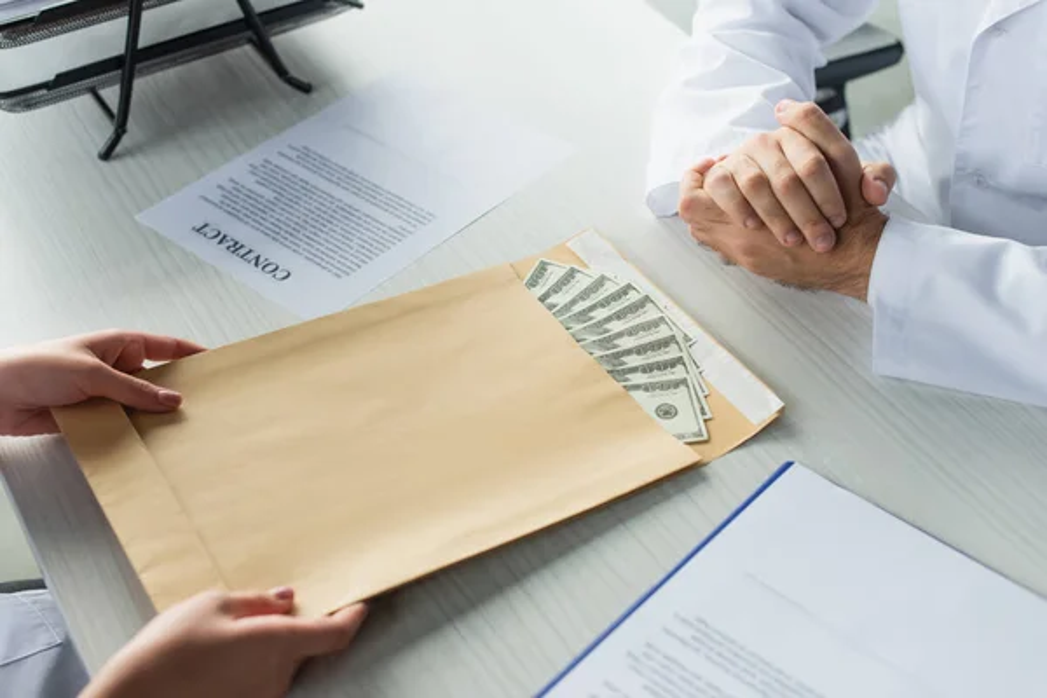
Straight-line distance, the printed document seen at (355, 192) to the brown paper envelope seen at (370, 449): 24.3 cm.
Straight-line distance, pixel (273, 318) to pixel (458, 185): 16.3 cm.
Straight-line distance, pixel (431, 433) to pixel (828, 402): 21.5 cm.
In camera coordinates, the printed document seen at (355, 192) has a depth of 102.9 cm.
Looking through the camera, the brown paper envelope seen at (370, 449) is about 84.0 cm away.
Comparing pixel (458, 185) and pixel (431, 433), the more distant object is pixel (458, 185).
